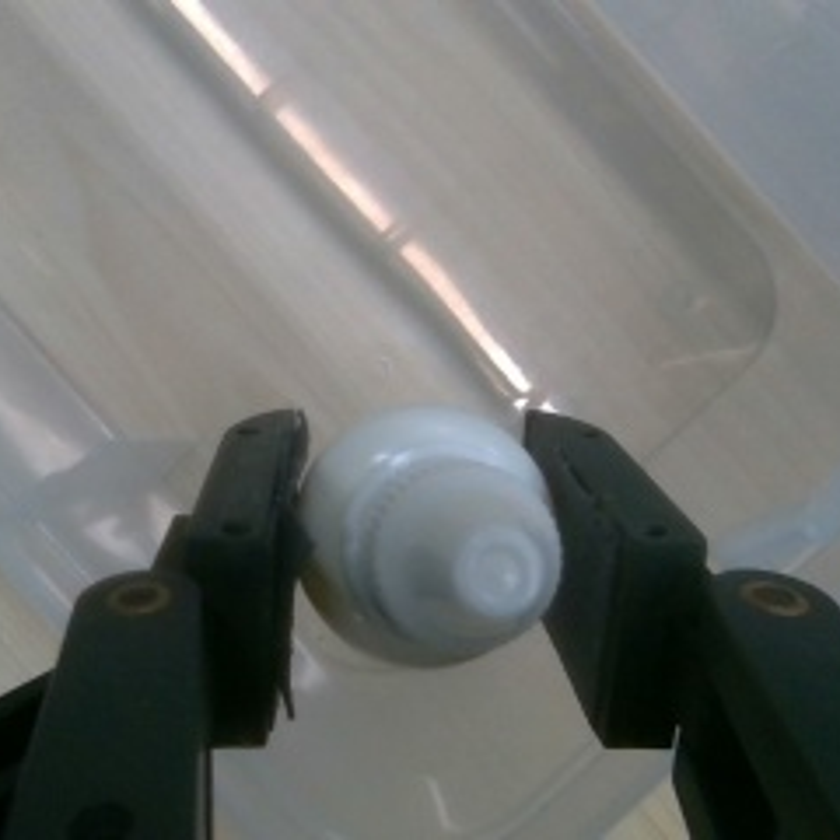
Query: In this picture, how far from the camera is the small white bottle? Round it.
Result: The camera is 8 centimetres from the small white bottle.
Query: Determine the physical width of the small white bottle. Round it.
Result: Something like 3 centimetres.
